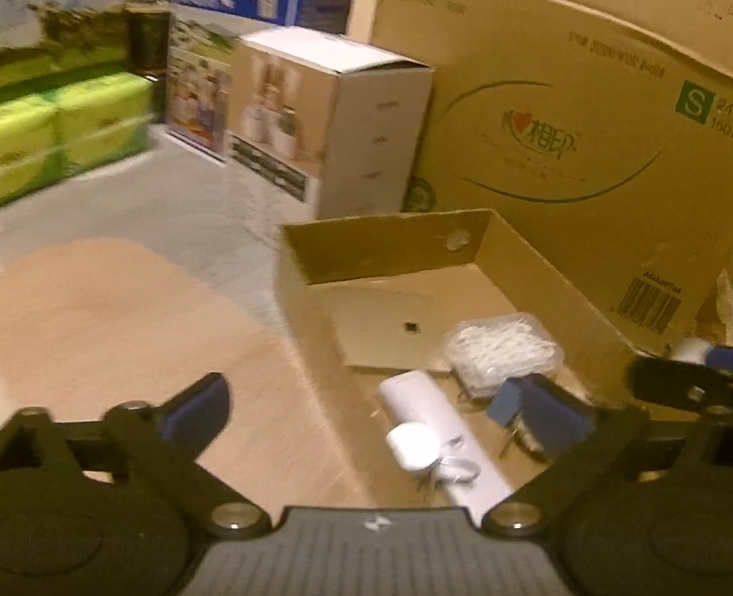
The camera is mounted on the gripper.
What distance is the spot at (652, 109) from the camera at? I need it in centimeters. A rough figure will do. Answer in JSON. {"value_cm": 31}
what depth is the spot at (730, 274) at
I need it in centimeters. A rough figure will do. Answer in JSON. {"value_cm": 75}
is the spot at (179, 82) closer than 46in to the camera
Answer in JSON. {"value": true}
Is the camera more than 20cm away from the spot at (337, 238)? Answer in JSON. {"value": true}
